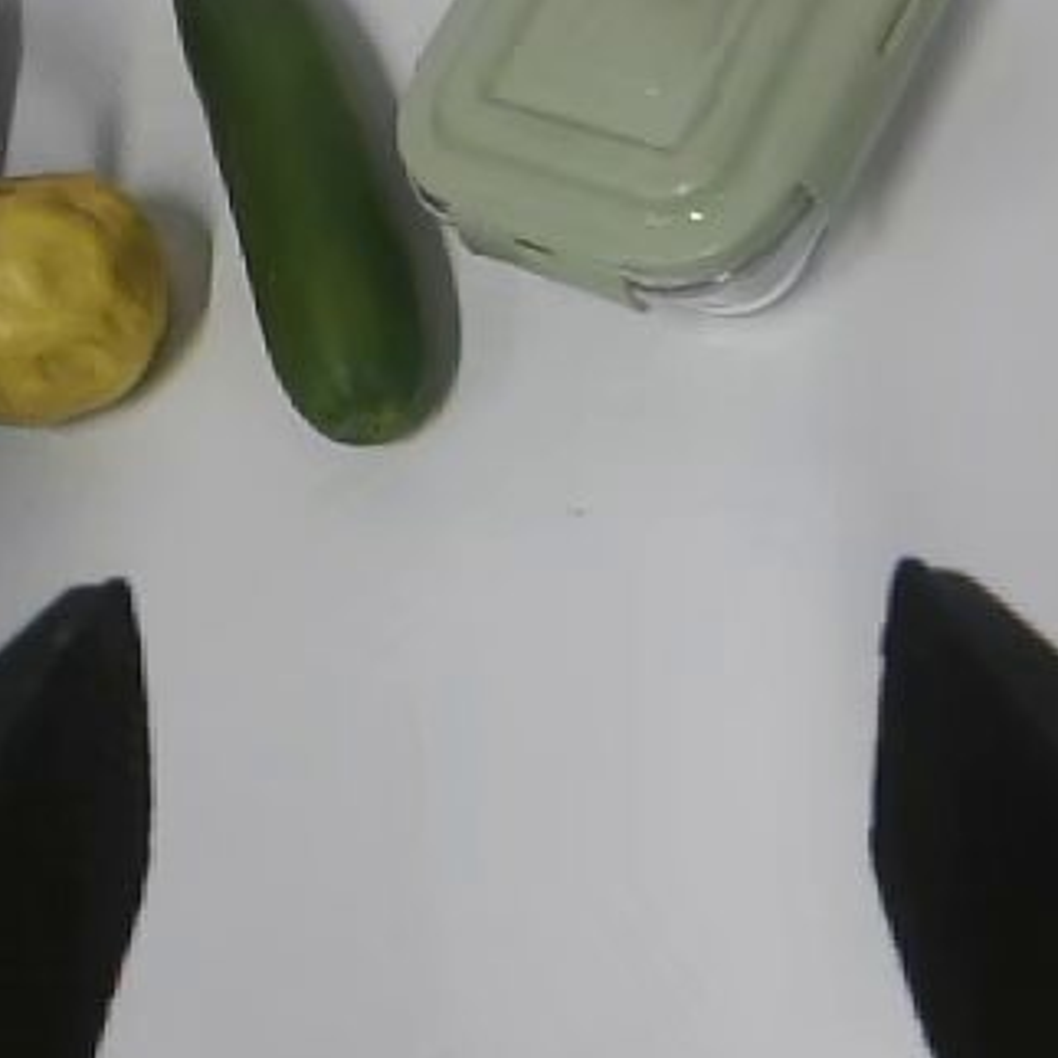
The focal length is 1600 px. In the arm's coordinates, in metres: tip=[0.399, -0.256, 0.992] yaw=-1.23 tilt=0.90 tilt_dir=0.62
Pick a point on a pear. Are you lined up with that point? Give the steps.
Pear: pixel (21, 286)
Where the gripper would land if it went straight down: (861, 926)
Offset right in the image ≈ -0.183 m
Offset up in the image ≈ 0.152 m
Image right, in the arm's axes = (cos(yaw), sin(yaw)) = (cos(-1.23), sin(-1.23)) = (0.334, -0.942)
Image up, in the arm's axes = (-sin(yaw), cos(yaw)) = (0.942, 0.334)
Move = offset right · image right + offset up · image up = -0.183 · (0.334, -0.942) + 0.152 · (0.942, 0.334) = (0.082, 0.223) m
Goal = tip + move = (0.399, -0.256) + (0.082, 0.223) = (0.481, -0.033) m
Distance to move = √(0.082² + 0.223²) = 0.238 m
Lined up (within 0.02 m)? 0.238 ≥ 0.02, so no
